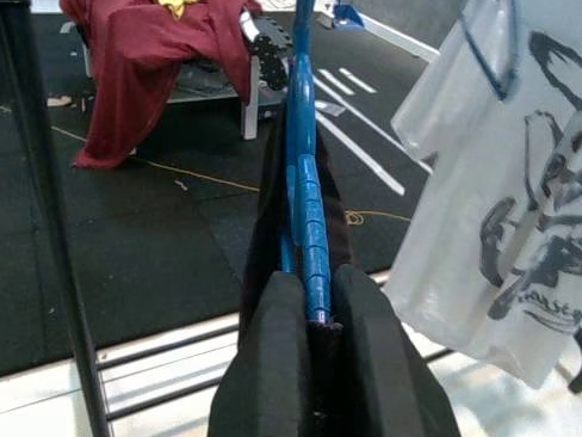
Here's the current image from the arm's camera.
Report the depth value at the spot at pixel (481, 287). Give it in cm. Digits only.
78.2
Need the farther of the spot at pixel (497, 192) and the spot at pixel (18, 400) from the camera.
spot at pixel (18, 400)
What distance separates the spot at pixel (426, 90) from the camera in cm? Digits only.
72.1
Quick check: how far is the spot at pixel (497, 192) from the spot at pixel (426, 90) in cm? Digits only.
18.5
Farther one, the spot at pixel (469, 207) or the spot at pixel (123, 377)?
spot at pixel (123, 377)
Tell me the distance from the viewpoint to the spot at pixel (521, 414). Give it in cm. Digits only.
95.4
